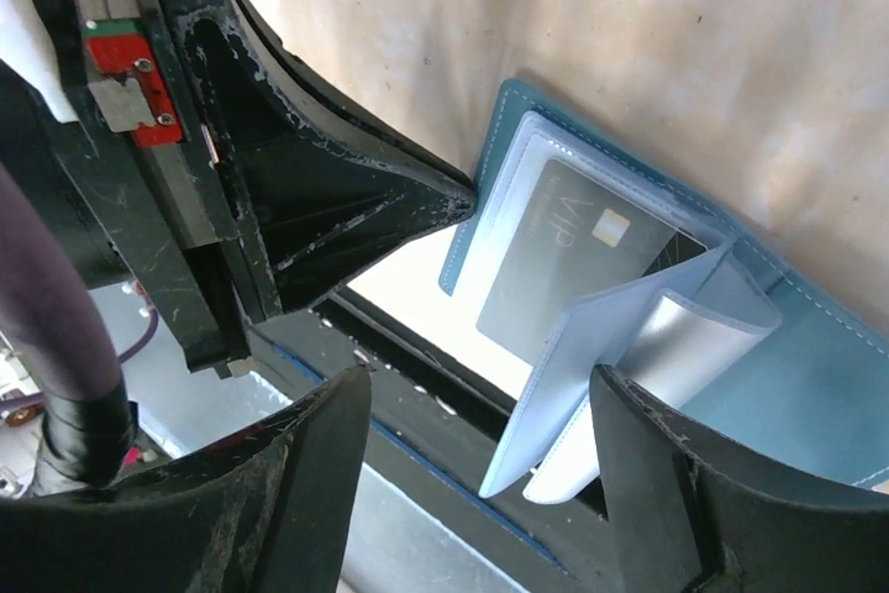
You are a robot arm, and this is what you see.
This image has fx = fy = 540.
I want a half-size crop that includes the grey credit card seen at (590, 243). Which half do I discard, right or left? -> left
Where would you grab the card holder seen at (822, 400), its right or left side, to pull it out toward the nearest side edge of the image? -> right
Where, right or left, would the card holder seen at (822, 400) be in a left-right mirrored copy of the picture? -> left
